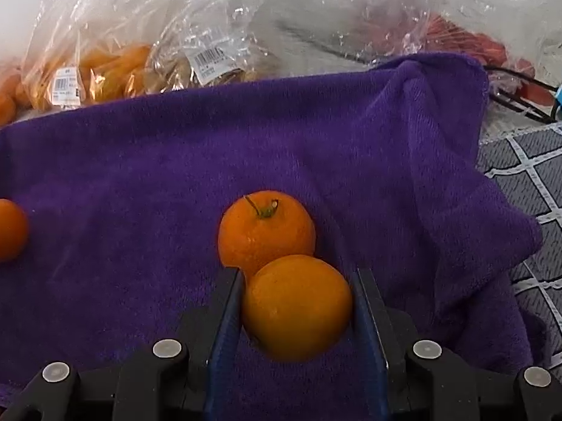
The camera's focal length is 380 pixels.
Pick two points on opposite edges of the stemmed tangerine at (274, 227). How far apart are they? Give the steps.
Physical size ≈ 4.2 cm
Edges: (217, 252), (308, 213)
Size in pixels = √((308 − 217)² + (252 − 213)²) = 99 px
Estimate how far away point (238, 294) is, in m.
0.104
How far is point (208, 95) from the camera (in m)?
0.237
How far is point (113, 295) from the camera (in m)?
0.164
